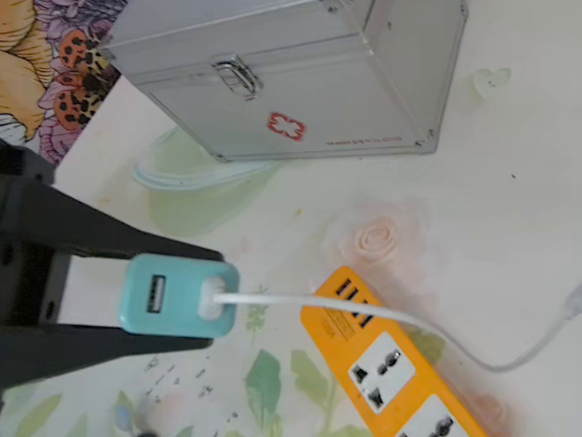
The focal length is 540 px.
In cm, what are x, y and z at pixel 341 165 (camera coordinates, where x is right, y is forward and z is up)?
(4.8, 48.5, 4.6)

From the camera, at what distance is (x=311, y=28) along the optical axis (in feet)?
1.19

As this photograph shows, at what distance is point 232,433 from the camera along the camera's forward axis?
0.42m

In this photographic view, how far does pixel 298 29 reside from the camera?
0.37 metres

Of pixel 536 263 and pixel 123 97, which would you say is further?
pixel 123 97

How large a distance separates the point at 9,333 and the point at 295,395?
0.22 meters

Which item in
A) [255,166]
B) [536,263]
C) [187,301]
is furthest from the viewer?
[255,166]

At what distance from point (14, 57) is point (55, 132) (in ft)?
0.35

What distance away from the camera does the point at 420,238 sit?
0.40 m

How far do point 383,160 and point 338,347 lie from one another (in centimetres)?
16.5

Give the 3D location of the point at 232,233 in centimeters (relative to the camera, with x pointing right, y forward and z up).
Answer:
(-5.0, 52.2, -1.1)

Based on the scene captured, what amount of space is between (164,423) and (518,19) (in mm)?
429

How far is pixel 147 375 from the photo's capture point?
0.50m

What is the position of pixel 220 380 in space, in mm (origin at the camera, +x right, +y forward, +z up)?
(-49, 445, -113)

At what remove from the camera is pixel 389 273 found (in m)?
0.40

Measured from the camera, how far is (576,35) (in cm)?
39.9

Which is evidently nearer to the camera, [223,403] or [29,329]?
[29,329]

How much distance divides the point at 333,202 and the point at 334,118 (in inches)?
2.70

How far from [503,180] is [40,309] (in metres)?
0.30

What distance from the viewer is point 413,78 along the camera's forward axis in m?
0.40

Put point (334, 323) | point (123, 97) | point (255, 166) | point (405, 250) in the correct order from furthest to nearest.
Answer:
point (123, 97), point (255, 166), point (405, 250), point (334, 323)

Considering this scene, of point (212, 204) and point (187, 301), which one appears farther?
point (212, 204)

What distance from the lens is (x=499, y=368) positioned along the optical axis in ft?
1.06
